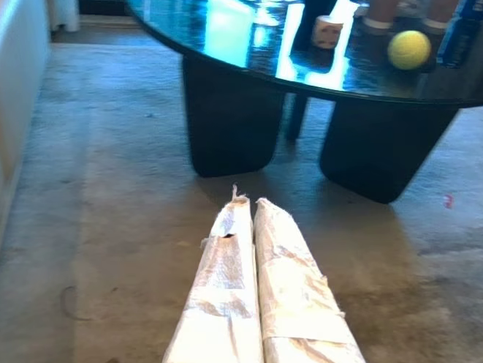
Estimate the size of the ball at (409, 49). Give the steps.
Real size ≈ 6.9 cm
Opposite edges: (406, 30), (412, 69)
Apparent size = √((412 - 406)² + (69 - 30)²) = 39 px
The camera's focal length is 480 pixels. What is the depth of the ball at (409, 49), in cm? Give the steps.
Distance from the camera = focal length × real size / apparent size = 480 × 6.9 / 39 = 84.9 cm
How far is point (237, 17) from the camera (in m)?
1.011
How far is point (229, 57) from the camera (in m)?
0.845
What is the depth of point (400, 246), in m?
1.184
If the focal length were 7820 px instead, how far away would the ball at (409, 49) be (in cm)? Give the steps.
Distance from the camera = focal length × real size / apparent size = 7820 × 6.9 / 39 = 1383.5 cm
